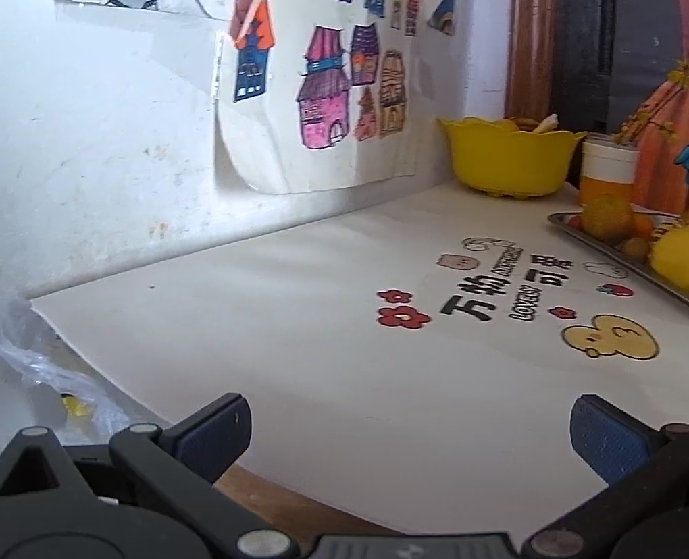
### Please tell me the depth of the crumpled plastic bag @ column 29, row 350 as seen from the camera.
19.4 centimeters

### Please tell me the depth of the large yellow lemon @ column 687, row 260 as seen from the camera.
31.8 centimeters

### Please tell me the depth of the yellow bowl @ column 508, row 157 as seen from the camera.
61.6 centimeters

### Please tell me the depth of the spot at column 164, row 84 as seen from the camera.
28.3 centimeters

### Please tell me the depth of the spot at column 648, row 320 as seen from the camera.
29.0 centimeters

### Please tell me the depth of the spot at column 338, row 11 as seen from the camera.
41.4 centimeters

